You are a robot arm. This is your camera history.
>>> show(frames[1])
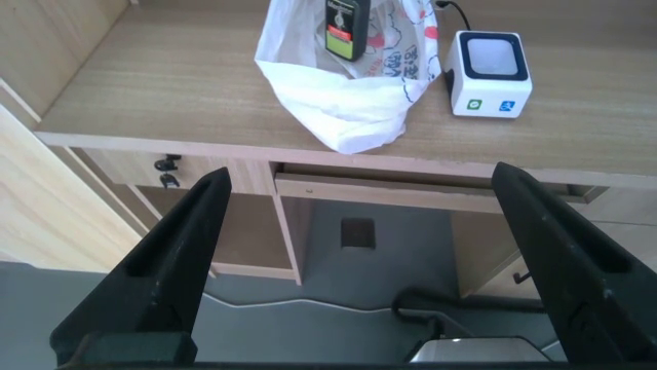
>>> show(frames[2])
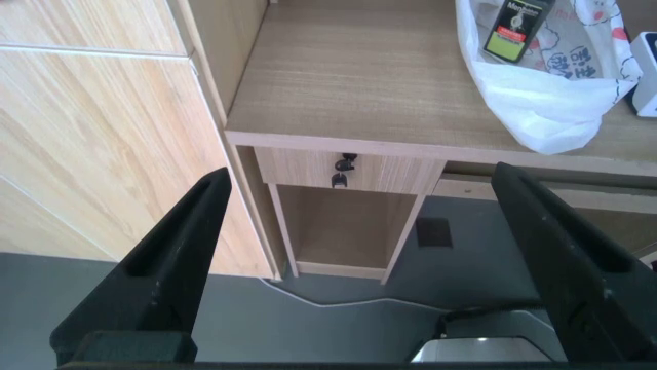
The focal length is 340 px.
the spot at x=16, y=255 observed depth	45.7 inches.
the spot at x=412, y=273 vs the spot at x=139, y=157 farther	The spot at x=412, y=273.
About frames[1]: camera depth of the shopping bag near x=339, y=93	16.2 inches.
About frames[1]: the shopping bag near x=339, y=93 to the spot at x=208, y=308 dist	34.8 inches.
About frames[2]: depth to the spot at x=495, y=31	21.1 inches.
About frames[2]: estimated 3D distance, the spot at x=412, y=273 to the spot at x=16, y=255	53.4 inches.
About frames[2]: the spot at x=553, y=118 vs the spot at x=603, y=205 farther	The spot at x=603, y=205.
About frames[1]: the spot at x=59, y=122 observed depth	18.8 inches.
